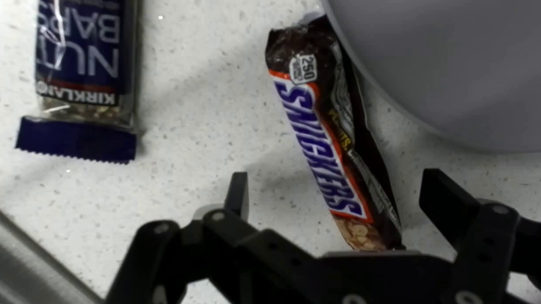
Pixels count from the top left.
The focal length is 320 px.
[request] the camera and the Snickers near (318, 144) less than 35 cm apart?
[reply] yes
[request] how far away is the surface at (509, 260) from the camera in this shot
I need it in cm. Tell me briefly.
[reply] The depth of the surface at (509, 260) is 8.2 cm.
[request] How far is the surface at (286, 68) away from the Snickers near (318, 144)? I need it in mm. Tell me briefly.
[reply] distance from the surface at (286, 68) to the Snickers near (318, 144) is roughly 36 mm
